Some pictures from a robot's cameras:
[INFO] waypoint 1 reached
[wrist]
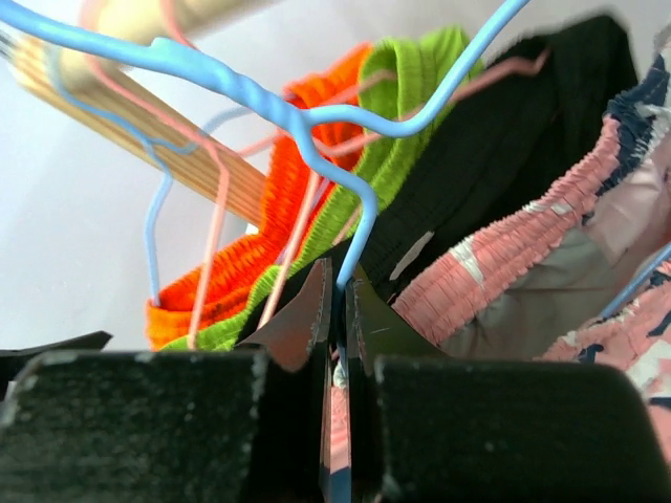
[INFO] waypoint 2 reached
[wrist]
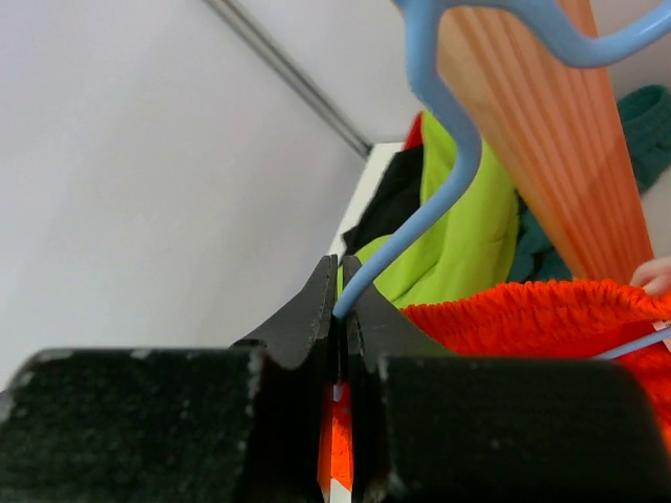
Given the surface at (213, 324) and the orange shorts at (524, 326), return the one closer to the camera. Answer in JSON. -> {"estimate": "orange shorts at (524, 326)"}
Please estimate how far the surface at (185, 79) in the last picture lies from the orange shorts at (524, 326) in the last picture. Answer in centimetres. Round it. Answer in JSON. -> {"estimate_cm": 69}
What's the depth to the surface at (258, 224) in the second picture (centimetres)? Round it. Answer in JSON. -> {"estimate_cm": 80}
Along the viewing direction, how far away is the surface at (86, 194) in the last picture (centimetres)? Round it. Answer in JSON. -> {"estimate_cm": 59}
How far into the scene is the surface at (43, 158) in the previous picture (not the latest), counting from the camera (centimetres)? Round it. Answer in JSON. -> {"estimate_cm": 65}
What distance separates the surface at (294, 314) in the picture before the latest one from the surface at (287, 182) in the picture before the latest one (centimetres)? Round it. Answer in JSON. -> {"estimate_cm": 26}
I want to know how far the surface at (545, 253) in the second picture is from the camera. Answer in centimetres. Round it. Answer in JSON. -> {"estimate_cm": 50}
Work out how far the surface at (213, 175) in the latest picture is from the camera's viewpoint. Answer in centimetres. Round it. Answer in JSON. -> {"estimate_cm": 73}
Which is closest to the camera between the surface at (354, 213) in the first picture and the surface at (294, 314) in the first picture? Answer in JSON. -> {"estimate": "surface at (294, 314) in the first picture"}
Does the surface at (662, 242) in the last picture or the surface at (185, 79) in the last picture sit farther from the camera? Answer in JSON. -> {"estimate": "surface at (185, 79) in the last picture"}
